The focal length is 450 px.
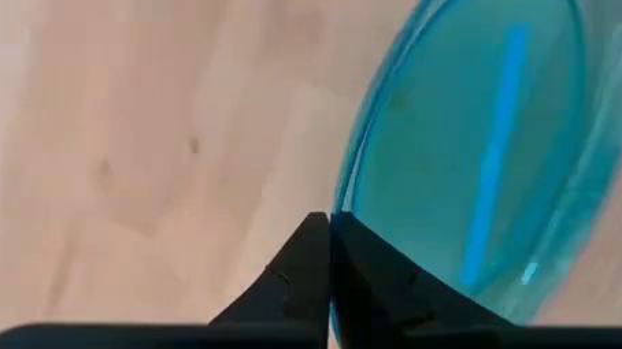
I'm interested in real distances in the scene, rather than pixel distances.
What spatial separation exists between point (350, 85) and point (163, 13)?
9.5 cm

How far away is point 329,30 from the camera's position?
0.644ft

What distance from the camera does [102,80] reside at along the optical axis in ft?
0.705

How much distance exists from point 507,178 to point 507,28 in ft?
0.207

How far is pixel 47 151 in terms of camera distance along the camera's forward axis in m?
0.225

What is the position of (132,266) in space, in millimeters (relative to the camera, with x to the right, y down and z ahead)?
(-94, 48, 228)

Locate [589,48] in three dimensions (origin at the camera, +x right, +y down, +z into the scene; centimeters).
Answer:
(11.3, -5.1, 18.3)

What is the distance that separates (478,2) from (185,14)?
130mm

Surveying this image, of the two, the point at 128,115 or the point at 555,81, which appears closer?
the point at 555,81

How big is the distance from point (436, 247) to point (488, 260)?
0.076ft

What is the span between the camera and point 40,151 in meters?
0.226

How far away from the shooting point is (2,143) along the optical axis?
0.229 metres

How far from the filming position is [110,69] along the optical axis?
213mm

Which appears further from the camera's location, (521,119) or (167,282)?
(167,282)

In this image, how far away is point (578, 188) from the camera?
0.192 meters

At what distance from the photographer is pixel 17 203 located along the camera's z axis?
0.764 ft

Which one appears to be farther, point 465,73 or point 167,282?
point 167,282

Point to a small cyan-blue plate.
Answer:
(503, 133)
